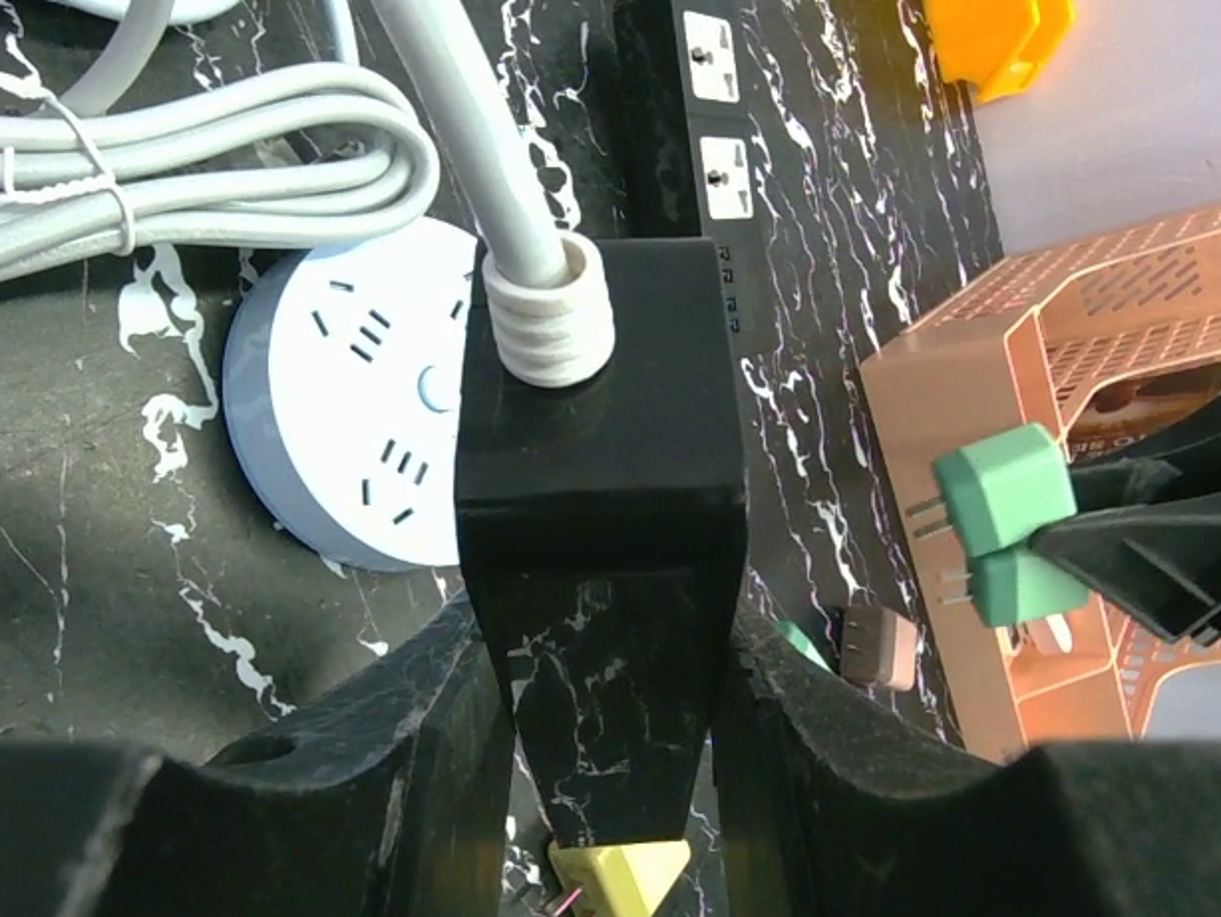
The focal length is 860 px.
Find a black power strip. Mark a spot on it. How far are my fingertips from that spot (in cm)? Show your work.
Where the fingertips would meet: pixel (613, 588), depth ≈ 14.9 cm
Black power strip: pixel (687, 60), depth ≈ 34.9 cm
Ahead = object depth - fingertip depth = 34.9 - 14.9 = 20.0 cm
Right of the fingertips ≈ 2.7 cm
Down from the fingertips ≈ -19.1 cm
Distance = √(ahead² + right² + down²) = √(20.0² + 2.7² + (-19.1)²) = 27.8 cm
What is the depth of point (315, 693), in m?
0.255
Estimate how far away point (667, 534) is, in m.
0.097
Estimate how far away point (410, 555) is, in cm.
25.0
